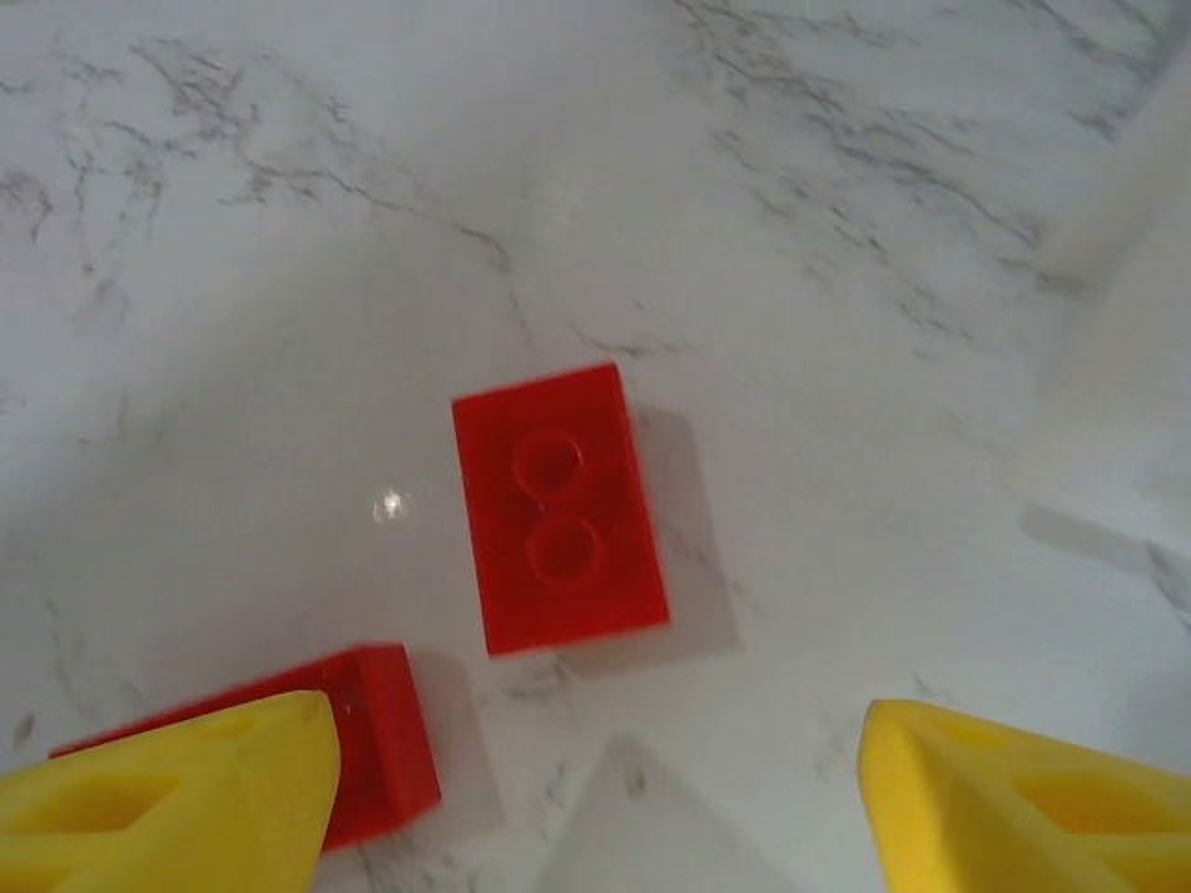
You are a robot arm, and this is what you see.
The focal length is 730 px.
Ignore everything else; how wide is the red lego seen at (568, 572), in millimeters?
around 31 mm
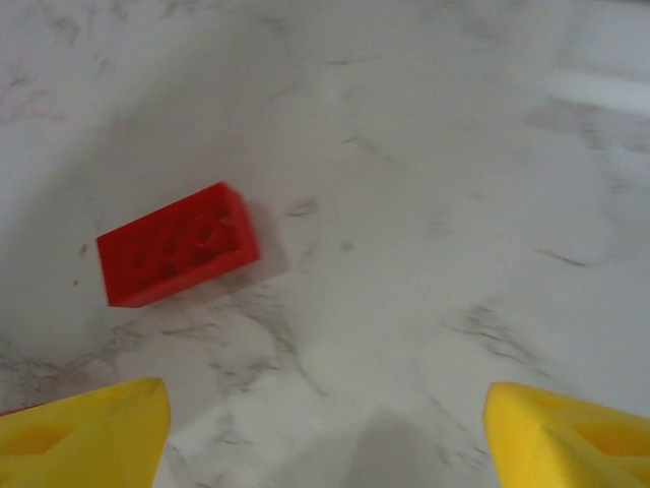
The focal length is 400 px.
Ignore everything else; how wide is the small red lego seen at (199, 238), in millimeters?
around 34 mm
